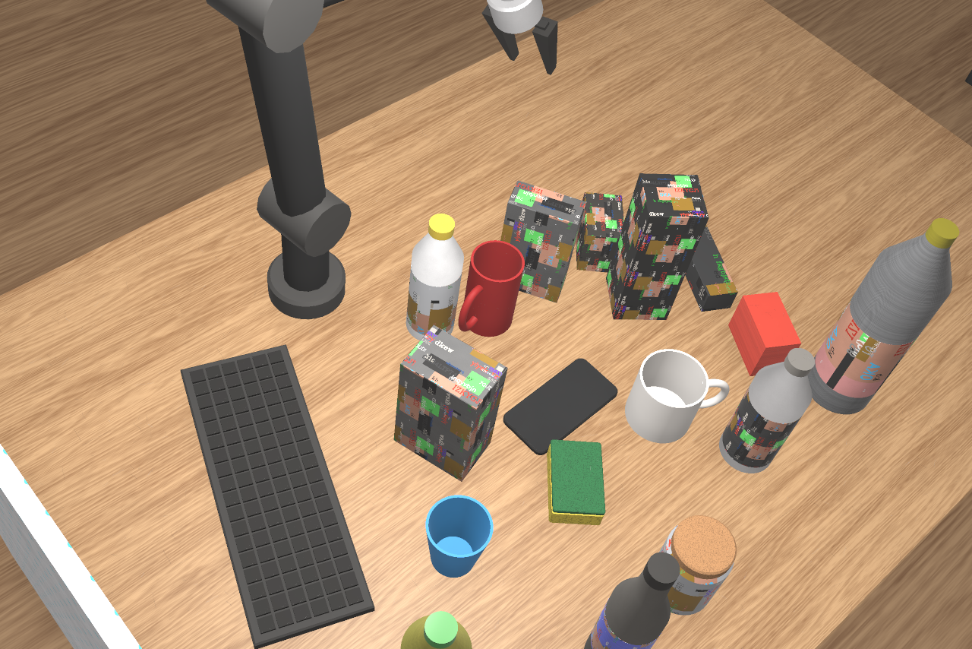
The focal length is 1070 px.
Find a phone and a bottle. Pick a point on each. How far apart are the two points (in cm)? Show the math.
Phone: at (560, 406), depth ≈ 132.2 cm
Bottle: at (434, 279), depth ≈ 126.3 cm
Offset in the image plane ≈ 21.7 cm
Depth offset = 132.2 - 126.3 = 5.9 cm
Total distance = sqrt(offset in the image plane^2 + depth offset^2) = sqrt(21.7^2 + 5.9^2) = 22.5 cm
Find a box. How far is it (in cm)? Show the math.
Position in the image: (599, 231)
Opposite edges: (593, 270), (606, 194)
Size in pixels = sqrt((606 - 593)^2 + (270 - 194)^2) = 77 px
Actual size ≈ 10.5 cm
Depth = focal length * actual size / size in pixels = 1070 * 10.5 / 77 = 145.9 cm
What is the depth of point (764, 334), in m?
1.353
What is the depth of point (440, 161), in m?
1.560
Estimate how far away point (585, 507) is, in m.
1.216
